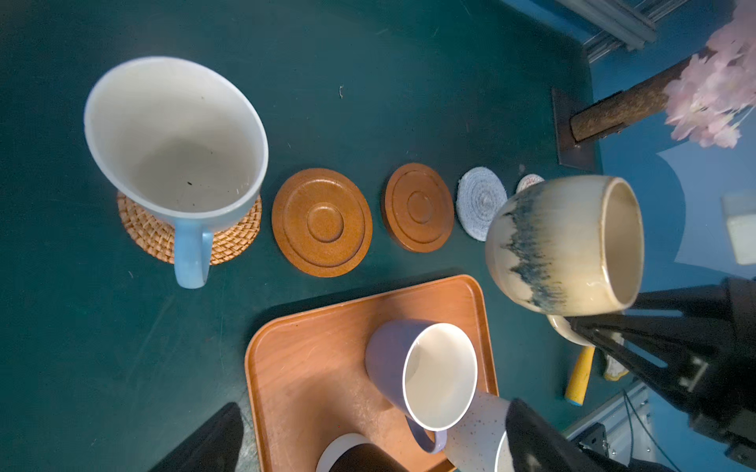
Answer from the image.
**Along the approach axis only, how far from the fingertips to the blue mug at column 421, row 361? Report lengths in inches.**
6.0 in

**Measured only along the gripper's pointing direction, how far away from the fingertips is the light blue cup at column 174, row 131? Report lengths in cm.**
12.7 cm

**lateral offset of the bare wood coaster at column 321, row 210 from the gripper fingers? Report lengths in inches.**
left 2.2 in

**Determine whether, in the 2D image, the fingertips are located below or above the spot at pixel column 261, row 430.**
above

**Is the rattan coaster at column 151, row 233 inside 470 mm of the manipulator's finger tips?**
yes

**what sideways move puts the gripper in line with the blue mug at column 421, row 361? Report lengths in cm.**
right 5.3 cm

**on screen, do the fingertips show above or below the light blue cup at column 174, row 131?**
below

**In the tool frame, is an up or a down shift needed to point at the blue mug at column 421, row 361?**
down

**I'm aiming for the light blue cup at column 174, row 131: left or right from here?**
left

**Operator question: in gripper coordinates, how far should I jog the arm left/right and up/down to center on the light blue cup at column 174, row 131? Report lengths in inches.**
left 5.3 in and up 2.8 in

